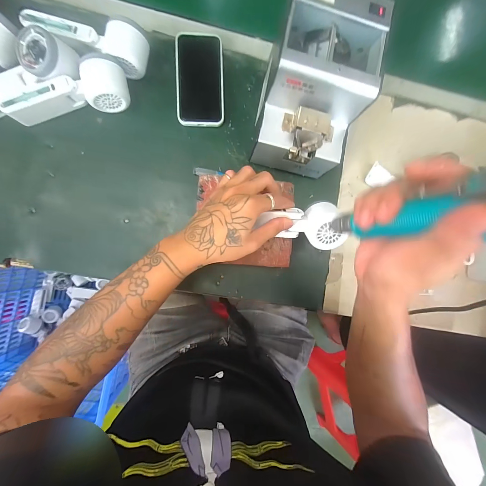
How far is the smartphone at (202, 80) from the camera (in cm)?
38.7
